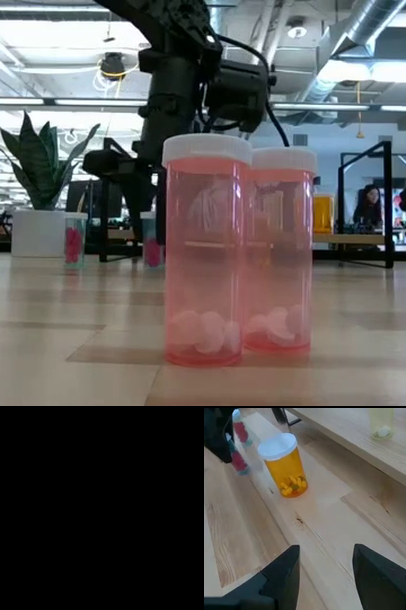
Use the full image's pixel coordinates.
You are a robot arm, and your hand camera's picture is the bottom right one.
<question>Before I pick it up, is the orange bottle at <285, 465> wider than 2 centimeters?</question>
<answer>Yes</answer>
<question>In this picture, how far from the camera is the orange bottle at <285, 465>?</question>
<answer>Approx. 24.5 centimeters</answer>
